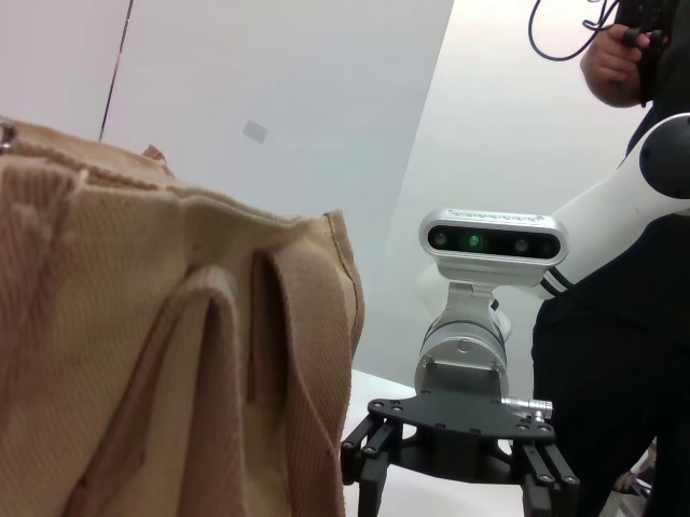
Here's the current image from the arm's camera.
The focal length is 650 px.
lens-to-point column 619, row 126 distance (meters): 1.96
depth reading for point column 513, row 43 (meters): 1.93
point column 320, row 43 camera depth (meters): 0.84
point column 394, row 343 z distance from camera (meters): 2.03
